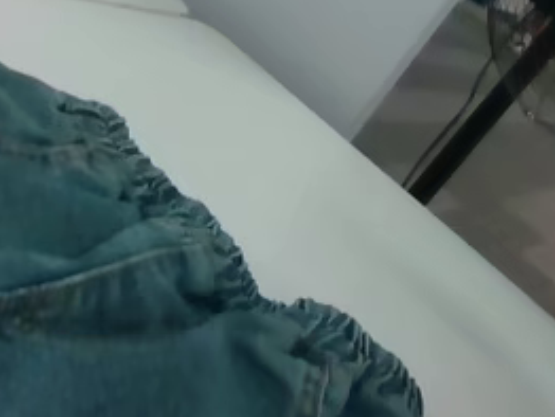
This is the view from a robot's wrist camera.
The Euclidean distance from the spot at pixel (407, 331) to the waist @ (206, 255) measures 21 centimetres.
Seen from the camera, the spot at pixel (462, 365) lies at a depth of 70 centimetres.
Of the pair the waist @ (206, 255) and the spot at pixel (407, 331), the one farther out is the spot at pixel (407, 331).
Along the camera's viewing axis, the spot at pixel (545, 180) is 416 centimetres out.
